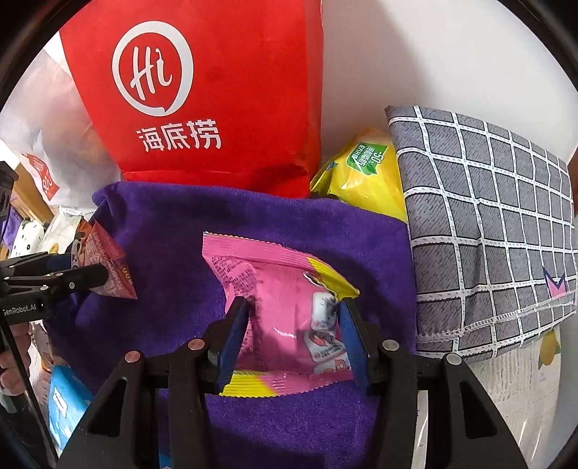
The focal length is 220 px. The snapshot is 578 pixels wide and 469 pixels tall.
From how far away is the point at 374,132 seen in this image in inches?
8.03

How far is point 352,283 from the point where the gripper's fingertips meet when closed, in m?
0.053

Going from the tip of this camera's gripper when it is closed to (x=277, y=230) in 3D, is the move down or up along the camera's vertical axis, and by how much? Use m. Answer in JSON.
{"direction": "up", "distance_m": 0.049}

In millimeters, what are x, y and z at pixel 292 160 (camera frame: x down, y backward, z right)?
(-65, -159, -1)

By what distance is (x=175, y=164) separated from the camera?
0.587 feet

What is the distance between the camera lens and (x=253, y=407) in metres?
0.121

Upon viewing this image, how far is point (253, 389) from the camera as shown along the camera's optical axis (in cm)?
10.1

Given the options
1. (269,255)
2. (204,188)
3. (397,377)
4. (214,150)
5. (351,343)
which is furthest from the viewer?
(204,188)

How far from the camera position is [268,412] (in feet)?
0.392

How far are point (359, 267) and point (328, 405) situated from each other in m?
0.104

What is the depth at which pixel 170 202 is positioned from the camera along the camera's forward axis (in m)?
0.202

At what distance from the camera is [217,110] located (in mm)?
126

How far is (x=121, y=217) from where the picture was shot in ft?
0.693

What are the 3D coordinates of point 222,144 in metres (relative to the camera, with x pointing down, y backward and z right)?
(-0.077, -0.152, -0.055)

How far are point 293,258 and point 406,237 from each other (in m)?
0.094

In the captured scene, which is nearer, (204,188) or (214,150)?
(214,150)

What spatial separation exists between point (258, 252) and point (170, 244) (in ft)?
0.422

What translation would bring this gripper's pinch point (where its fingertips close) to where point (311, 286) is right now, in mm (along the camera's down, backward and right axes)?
(-18, 29, 7)

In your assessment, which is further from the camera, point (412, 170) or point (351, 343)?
point (412, 170)

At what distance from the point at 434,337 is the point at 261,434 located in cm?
13.4

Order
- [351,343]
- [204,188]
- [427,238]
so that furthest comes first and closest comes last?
[204,188], [427,238], [351,343]

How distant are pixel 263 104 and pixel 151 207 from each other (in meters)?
0.170

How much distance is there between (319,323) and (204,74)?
0.159 meters

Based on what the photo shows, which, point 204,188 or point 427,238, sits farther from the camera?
point 204,188

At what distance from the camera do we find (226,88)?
111 mm

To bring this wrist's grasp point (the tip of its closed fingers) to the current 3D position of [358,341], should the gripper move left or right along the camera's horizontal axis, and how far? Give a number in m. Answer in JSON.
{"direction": "right", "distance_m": 0.024}

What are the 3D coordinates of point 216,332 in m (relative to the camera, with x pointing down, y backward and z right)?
(0.034, -0.078, -0.030)
